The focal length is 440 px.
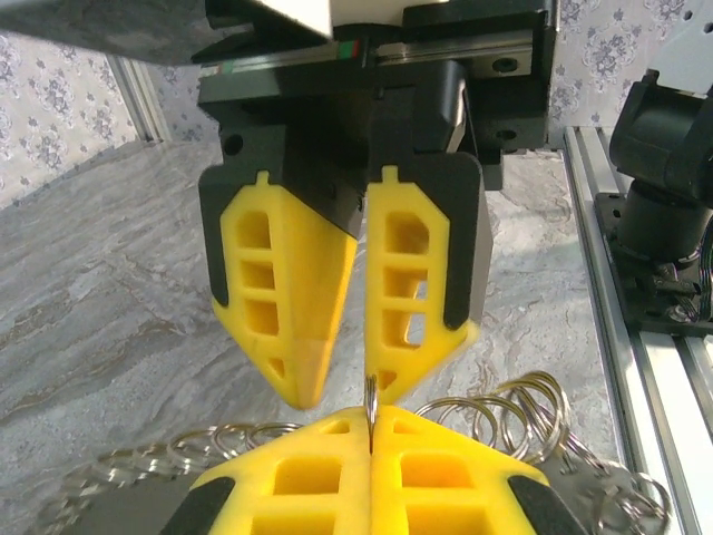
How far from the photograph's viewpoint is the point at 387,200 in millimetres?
101

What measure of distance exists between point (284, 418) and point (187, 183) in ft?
1.38

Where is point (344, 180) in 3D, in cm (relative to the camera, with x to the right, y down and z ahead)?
(-0.6, -3.0, 14.9)

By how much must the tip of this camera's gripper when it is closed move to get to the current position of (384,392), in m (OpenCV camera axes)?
(0.005, -0.003, 0.019)

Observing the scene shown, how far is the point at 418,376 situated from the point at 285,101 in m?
0.08

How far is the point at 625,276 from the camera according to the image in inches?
14.23

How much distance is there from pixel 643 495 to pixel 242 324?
0.784ft

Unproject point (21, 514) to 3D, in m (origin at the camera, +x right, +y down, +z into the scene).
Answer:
(-0.202, 0.146, 0.258)

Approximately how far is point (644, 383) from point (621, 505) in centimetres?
9.6

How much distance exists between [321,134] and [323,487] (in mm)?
91

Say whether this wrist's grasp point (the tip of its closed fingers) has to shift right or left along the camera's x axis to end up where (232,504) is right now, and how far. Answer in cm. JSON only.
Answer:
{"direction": "left", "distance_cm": 1.9}

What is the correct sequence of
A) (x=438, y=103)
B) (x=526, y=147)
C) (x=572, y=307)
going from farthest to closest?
1. (x=572, y=307)
2. (x=526, y=147)
3. (x=438, y=103)

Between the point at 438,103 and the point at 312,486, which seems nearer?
the point at 312,486

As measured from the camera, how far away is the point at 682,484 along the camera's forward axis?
0.24m

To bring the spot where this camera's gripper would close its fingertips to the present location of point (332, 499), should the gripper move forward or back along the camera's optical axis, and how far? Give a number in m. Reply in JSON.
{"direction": "back", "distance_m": 0.034}

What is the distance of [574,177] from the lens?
52.3 cm

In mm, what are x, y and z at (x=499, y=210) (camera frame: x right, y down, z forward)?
(150, -63, 476)

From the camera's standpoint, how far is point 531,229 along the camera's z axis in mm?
443

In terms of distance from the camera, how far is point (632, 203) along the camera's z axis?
36.5 cm

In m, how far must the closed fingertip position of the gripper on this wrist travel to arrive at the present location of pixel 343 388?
0.22

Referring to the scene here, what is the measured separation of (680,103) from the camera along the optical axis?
0.961 feet

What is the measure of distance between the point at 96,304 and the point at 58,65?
18.75 inches

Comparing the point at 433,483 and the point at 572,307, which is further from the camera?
the point at 572,307

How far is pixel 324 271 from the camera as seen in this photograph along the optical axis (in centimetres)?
13.5

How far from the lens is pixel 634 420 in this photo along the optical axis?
0.889 ft

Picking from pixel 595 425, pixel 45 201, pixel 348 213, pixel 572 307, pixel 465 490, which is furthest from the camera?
pixel 45 201

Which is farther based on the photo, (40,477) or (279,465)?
(40,477)
